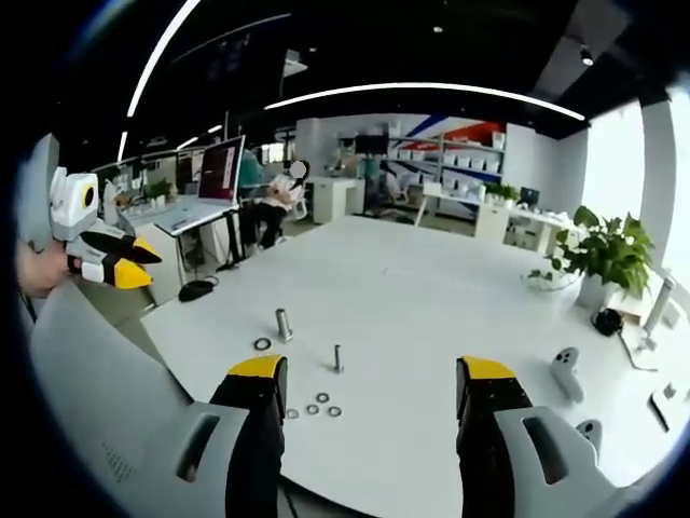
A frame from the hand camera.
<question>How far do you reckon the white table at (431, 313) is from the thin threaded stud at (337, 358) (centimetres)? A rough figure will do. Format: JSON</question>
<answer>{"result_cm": 26}</answer>
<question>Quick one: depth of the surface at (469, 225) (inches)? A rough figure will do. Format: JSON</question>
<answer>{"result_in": 180}</answer>
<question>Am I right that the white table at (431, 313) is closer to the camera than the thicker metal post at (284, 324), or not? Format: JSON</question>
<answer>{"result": false}</answer>
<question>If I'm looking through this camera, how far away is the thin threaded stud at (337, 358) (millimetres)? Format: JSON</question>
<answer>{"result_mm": 322}</answer>
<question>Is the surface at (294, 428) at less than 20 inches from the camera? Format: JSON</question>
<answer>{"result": true}</answer>
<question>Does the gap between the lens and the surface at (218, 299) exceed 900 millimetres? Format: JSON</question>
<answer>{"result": false}</answer>
